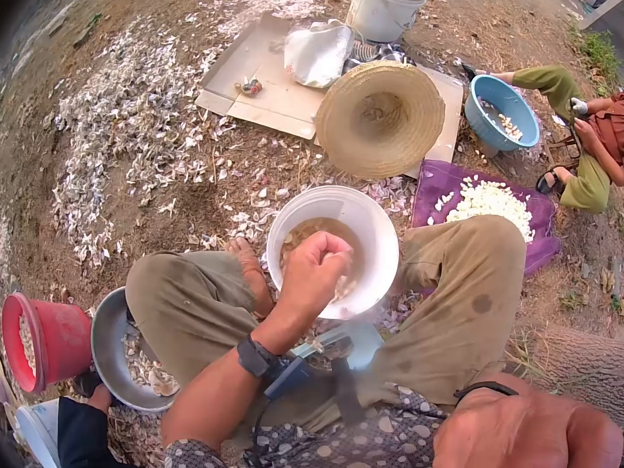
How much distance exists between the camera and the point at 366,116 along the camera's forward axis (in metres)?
0.867

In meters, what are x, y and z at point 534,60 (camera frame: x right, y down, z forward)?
(1.690, -1.470, 1.289)

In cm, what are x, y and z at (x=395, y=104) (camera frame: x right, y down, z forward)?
(26.0, -43.9, 80.5)

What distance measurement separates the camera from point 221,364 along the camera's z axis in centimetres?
28.6

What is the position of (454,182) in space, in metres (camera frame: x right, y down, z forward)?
(0.529, -0.200, 0.906)

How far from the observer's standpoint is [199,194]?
33.99 inches

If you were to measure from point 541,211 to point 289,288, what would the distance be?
1258mm

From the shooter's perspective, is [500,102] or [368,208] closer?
[368,208]

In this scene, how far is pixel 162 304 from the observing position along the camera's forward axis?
29.9cm

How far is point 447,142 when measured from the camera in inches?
35.83

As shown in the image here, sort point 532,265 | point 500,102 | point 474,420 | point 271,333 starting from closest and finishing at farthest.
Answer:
1. point 474,420
2. point 271,333
3. point 532,265
4. point 500,102

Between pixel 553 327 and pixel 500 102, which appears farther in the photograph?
pixel 500 102

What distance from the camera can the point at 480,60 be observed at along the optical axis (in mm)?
1110

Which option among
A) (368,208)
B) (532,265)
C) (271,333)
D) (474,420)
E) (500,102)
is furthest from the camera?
(500,102)

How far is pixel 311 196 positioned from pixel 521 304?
972 mm

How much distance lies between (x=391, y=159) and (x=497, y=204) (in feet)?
1.606

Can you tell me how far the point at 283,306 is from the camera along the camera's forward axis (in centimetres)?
30.7

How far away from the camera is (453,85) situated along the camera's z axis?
0.967m

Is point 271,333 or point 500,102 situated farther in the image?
point 500,102

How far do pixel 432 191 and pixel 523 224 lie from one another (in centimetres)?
46.9

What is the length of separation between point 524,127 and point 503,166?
228 millimetres

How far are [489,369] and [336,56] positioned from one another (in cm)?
106.2

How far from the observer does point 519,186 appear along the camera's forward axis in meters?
0.958
